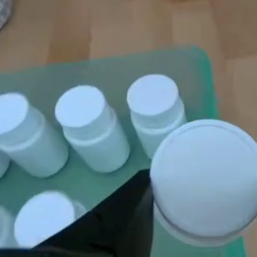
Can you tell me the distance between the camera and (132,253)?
0.190ft

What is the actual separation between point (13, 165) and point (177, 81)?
0.527 ft

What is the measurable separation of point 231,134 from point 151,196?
3.3 cm

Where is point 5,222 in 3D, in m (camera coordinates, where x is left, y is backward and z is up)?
(0.077, -0.223, -0.060)

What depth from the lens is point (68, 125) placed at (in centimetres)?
22.7

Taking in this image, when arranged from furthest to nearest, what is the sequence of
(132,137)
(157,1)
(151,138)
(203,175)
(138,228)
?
(157,1), (132,137), (151,138), (203,175), (138,228)

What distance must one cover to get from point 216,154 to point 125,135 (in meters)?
0.172

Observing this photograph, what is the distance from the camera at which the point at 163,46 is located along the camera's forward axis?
0.344m

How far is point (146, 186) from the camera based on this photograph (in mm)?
90

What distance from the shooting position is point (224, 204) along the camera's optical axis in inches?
3.59

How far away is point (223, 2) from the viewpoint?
0.359 m

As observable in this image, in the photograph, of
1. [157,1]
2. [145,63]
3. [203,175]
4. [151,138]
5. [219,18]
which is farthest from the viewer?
[157,1]

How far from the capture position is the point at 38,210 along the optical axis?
0.198 m

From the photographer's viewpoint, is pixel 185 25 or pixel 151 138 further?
pixel 185 25

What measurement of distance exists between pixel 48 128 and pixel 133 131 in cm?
7.2

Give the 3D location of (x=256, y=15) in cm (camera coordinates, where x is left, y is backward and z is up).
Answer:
(-13.7, -33.7, 12.2)

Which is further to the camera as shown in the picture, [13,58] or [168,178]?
[13,58]

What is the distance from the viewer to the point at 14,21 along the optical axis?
422 millimetres

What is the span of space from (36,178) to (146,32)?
190mm

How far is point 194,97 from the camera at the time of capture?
10.94 inches

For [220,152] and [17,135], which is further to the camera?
[17,135]

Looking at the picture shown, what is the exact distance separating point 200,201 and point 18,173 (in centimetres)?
23.7

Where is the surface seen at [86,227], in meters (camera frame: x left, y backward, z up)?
(0.008, -0.069, -0.020)
